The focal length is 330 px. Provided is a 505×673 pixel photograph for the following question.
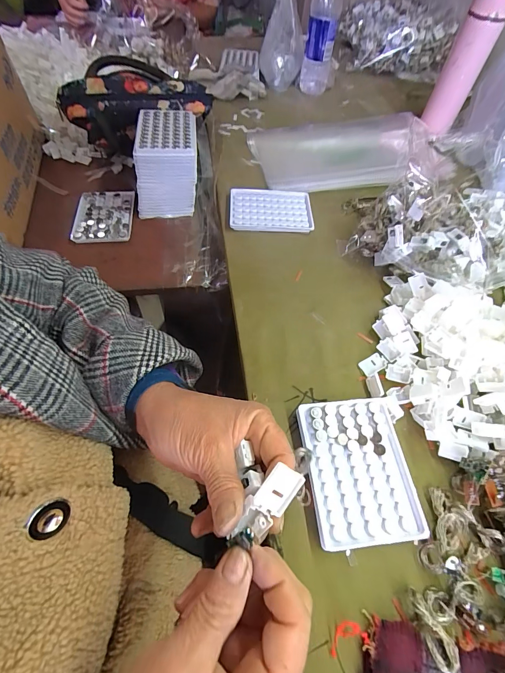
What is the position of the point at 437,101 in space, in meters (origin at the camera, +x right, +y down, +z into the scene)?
(0.368, -0.466, 0.664)

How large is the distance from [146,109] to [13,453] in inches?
22.18

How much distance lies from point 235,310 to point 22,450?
28.2cm

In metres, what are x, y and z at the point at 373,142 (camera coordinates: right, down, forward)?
(0.238, -0.380, 0.657)

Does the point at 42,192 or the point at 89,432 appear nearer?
the point at 89,432

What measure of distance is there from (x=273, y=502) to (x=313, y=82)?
0.907 meters

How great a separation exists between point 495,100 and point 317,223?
0.397 m

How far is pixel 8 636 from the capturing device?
0.544ft

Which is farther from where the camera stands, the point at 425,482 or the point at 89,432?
the point at 425,482

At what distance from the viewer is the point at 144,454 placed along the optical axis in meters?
0.348

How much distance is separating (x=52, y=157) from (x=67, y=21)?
750mm

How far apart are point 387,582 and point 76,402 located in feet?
0.966

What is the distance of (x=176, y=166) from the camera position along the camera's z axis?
20.26 inches

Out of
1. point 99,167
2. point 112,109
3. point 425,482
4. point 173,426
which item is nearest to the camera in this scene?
point 173,426

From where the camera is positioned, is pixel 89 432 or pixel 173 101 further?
pixel 173 101

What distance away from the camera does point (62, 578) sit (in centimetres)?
19.1

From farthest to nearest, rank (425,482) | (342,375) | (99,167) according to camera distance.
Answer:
(99,167)
(342,375)
(425,482)

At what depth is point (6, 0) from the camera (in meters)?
1.610

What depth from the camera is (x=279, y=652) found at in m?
0.150

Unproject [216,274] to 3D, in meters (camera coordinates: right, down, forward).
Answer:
(-0.057, -0.097, 0.521)

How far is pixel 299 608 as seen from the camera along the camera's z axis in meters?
0.160

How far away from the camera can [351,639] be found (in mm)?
264

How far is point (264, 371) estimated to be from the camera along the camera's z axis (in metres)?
0.390
